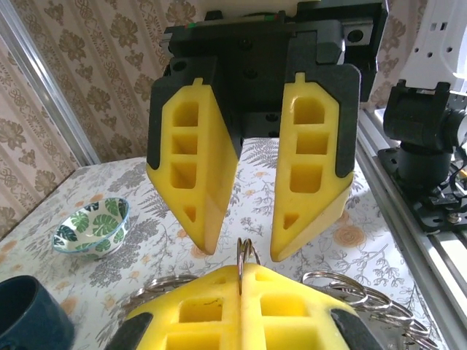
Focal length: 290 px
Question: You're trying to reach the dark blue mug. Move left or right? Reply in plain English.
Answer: Hmm, left.

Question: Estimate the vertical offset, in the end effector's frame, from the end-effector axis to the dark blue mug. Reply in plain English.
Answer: Moving 7.5 inches down aligns it.

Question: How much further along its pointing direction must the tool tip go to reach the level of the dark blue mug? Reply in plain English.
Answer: 4.8 inches ahead.

